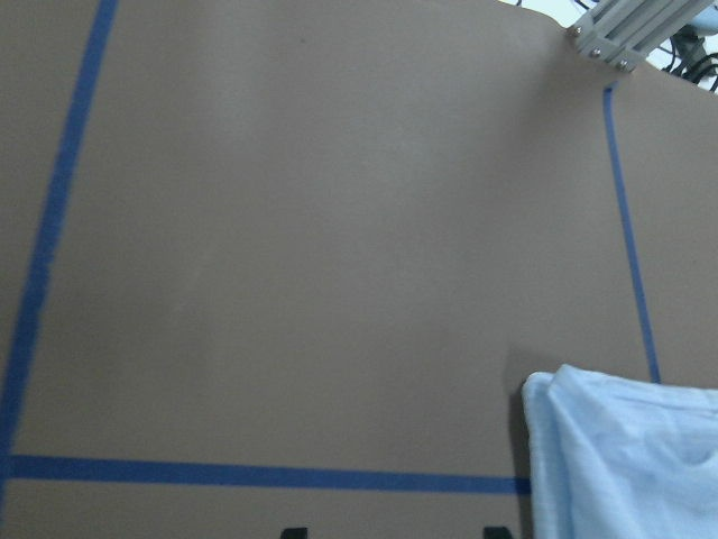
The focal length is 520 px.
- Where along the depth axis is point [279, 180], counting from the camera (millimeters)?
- ~320 mm
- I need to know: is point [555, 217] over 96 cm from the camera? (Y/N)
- N
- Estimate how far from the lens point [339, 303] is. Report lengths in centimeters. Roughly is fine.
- ~31 cm
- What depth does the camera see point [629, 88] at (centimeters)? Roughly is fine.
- ~49 cm
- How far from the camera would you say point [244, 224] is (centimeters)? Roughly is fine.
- ~30 cm
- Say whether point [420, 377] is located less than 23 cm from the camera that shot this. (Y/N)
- N
